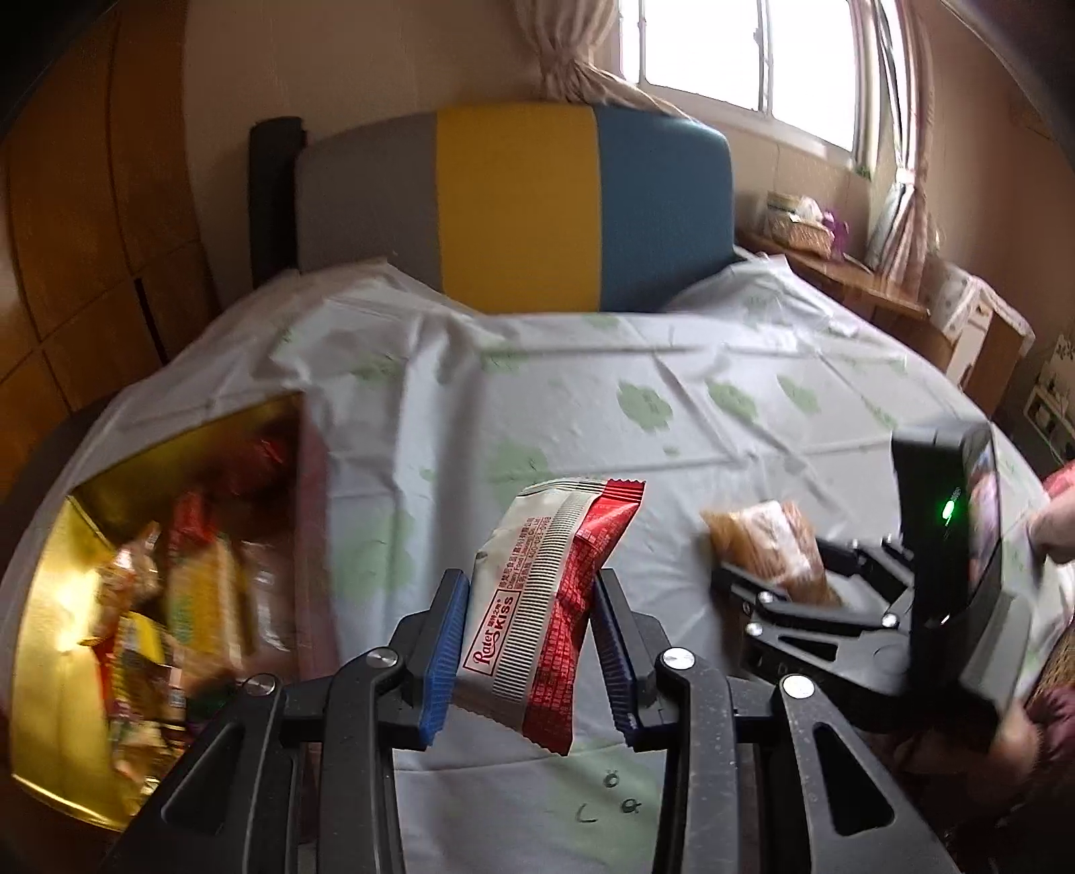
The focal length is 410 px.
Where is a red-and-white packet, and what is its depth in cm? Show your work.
Position in the image: (531, 581)
Endpoints: (472, 581), (588, 614)
Apparent size = sqrt((588 - 472)^2 + (614 - 581)^2) = 121 px
True size: about 3.4 cm
Distance = focal length * true size / apparent size = 410 * 3.4 / 121 = 11.5 cm
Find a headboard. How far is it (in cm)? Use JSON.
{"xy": [512, 208], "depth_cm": 80.9}
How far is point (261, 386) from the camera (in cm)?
36.1
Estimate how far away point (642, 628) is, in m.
0.089
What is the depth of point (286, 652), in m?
0.151
